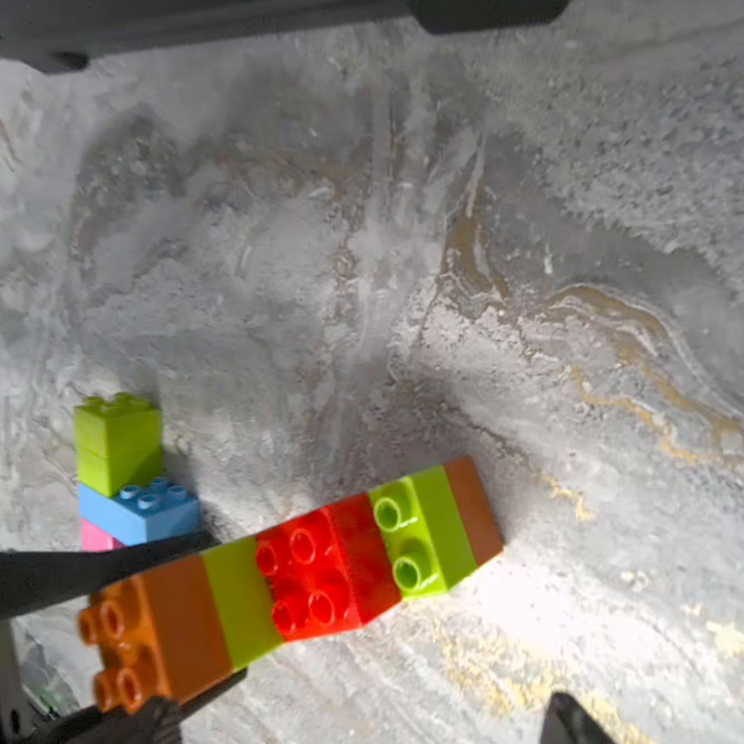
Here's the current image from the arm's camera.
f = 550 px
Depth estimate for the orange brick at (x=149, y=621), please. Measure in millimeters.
138mm
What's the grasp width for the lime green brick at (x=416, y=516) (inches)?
0.9in
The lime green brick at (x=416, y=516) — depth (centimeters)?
15.1cm
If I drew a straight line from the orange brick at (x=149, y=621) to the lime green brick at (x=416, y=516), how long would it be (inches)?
2.9in
